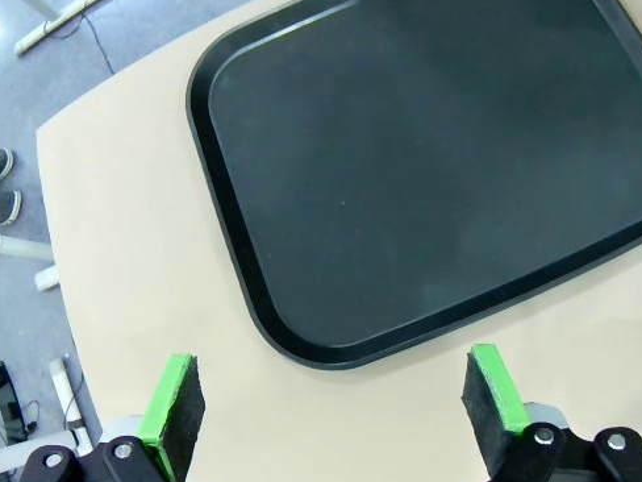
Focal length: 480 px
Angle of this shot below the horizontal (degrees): 76
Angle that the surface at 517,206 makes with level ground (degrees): 0
